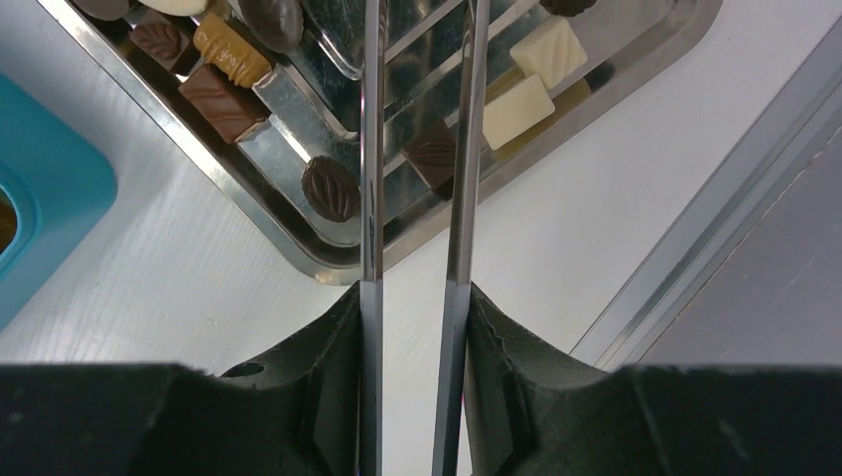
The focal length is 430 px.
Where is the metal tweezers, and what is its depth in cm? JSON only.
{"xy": [372, 307], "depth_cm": 11.7}
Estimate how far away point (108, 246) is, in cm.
23.5
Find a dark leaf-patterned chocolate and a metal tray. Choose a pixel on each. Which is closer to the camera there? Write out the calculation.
Dark leaf-patterned chocolate: at (156, 37), depth ≈ 18.5 cm
Metal tray: at (638, 34), depth ≈ 21.3 cm
Depths: 18.5 < 21.3
Closer: dark leaf-patterned chocolate
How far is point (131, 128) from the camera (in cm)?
21.4
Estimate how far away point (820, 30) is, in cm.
22.1
